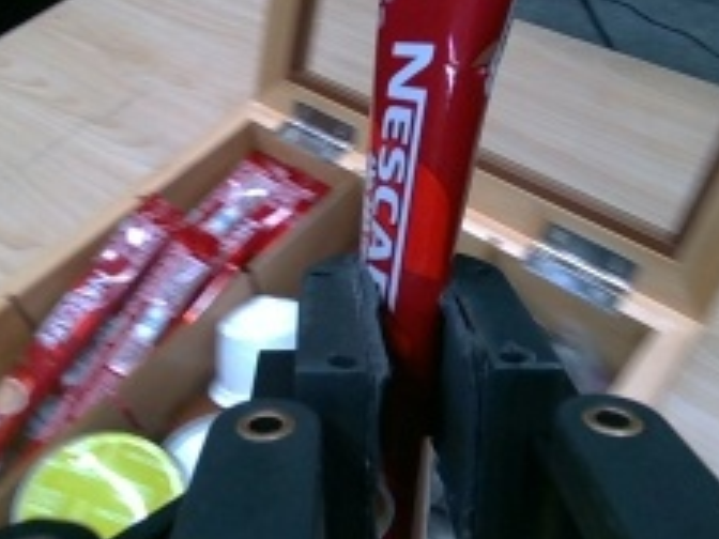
> Am I right that the spot at pixel x=662, y=165 is closer to the camera than the spot at pixel x=666, y=11, or not?
yes
> Is the spot at pixel x=534, y=226 nearer than 600 millimetres to the camera or not?
yes
> Determine whether the spot at pixel x=338, y=113 or the spot at pixel x=258, y=30 is closer to the camera.
spot at pixel x=338, y=113
> How far does the spot at pixel x=640, y=24 lie from the point of view of this shot? (Unit: millimeters) Just the number.
1563
> What is the depth value of the spot at pixel x=104, y=97? (Unit: millimeters) Just the number.
481
> If I drew a straight line from the spot at pixel x=104, y=97 to the spot at pixel x=666, y=11, how long would it be? (Unit: millimeters) Just the number.
1487
